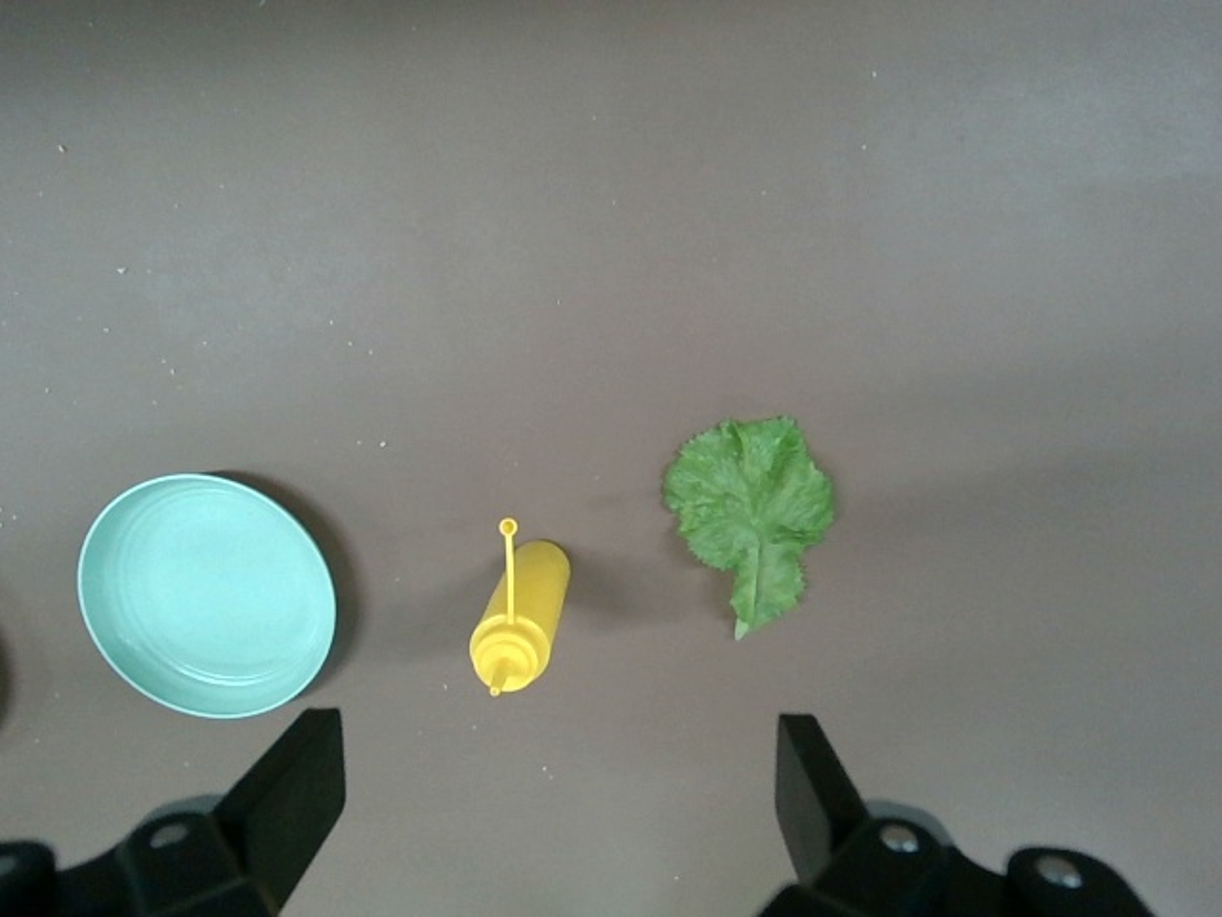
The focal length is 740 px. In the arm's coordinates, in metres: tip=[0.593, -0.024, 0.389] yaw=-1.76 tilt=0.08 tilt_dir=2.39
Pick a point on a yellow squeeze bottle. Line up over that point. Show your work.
Yellow squeeze bottle: at (516, 631)
Going straight down, the gripper lands at: (618, 445)
Offset right in the picture ≈ -0.031 m
Offset up in the picture ≈ -0.029 m
Picture right, in the arm's axes = (cos(yaw), sin(yaw)) = (cos(-1.76), sin(-1.76)) = (-0.188, -0.982)
Picture up, in the arm's axes = (-sin(yaw), cos(yaw)) = (0.982, -0.188)
Move = offset right × picture right + offset up × picture up = -0.031 × (-0.188, -0.982) + (-0.029) × (0.982, -0.188) = (-0.023, 0.036) m
Target = tip + move = (0.593, -0.024) + (-0.023, 0.036) = (0.570, 0.012) m
Distance to move = √((-0.023)² + 0.036²) = 0.043 m
Lined up already (within 0.02 m)? 0.043 ≥ 0.02, so no
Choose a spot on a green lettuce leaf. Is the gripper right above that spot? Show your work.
Green lettuce leaf: at (749, 495)
Going straight down, the gripper lands at: (618, 445)
Offset right in the picture ≈ 0.097 m
Offset up in the picture ≈ -0.036 m
Picture right, in the arm's axes = (cos(yaw), sin(yaw)) = (cos(-1.76), sin(-1.76)) = (-0.188, -0.982)
Picture up, in the arm's axes = (-sin(yaw), cos(yaw)) = (0.982, -0.188)
Move = offset right × picture right + offset up × picture up = 0.097 × (-0.188, -0.982) + (-0.036) × (0.982, -0.188) = (-0.054, -0.088) m
Target = tip + move = (0.593, -0.024) + (-0.054, -0.088) = (0.539, -0.112) m
Distance to move = √((-0.054)² + (-0.088)²) = 0.103 m
Lined up (within 0.02 m)? 0.103 ≥ 0.02, so no
